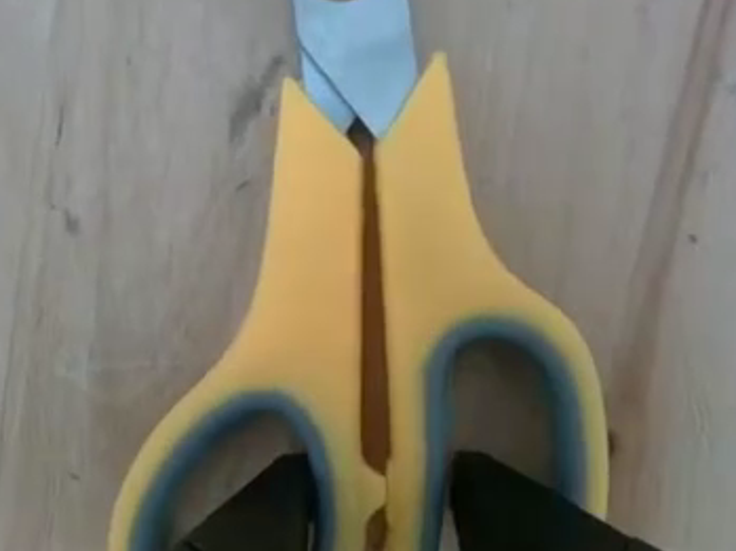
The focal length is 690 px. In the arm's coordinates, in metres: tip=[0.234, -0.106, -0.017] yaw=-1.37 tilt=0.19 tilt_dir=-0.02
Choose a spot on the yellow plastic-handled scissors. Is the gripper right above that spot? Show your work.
Yellow plastic-handled scissors: pixel (359, 370)
Going straight down, the gripper lands at: (376, 474)
Error right in the picture ~ -0.004 m
Error up in the picture ~ 0.019 m
Picture right, in the arm's axes = (cos(yaw), sin(yaw)) = (cos(-1.37), sin(-1.37)) = (0.199, -0.980)
Picture up, in the arm's axes = (-sin(yaw), cos(yaw)) = (0.980, 0.199)
Move = error right * picture right + error up * picture up = -0.004 * (0.199, -0.980) + 0.019 * (0.980, 0.199) = (0.018, 0.008) m
New position = tip + move = (0.234, -0.106) + (0.018, 0.008) = (0.252, -0.098) m
Length of the move = sqrt(0.018**2 + 0.008**2) = 0.01970 m
Lined up (within 0.02 m)? 0.01970 < 0.02, so yes
